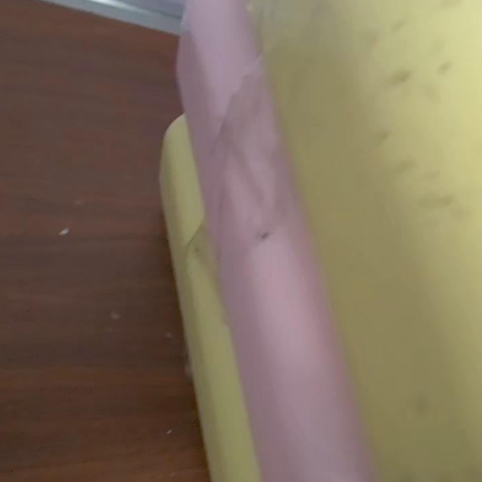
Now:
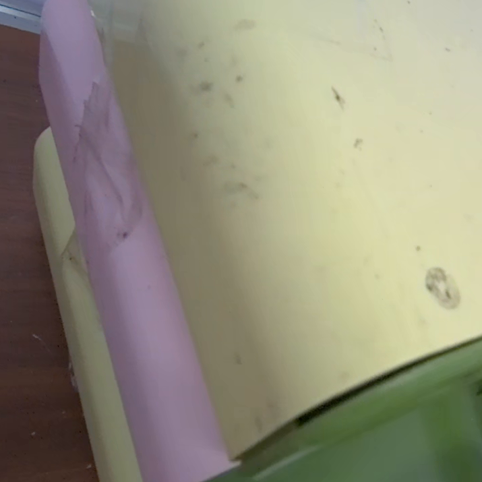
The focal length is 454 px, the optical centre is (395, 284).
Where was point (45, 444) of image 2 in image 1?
[178, 443]
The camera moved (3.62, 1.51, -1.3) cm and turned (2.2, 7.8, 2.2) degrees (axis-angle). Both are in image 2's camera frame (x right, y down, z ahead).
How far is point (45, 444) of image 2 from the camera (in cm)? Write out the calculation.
In image 1: (178, 443)
Lens distortion: small, but non-square pixels can throw off triangulation
Estimated depth ~ 22.8 cm
